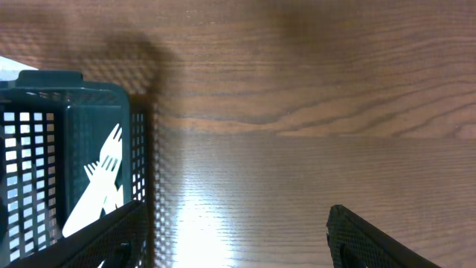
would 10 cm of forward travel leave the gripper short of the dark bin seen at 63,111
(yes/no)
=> yes
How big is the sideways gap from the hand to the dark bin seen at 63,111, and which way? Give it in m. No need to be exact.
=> left 0.21 m
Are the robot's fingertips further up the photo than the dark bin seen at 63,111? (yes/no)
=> no
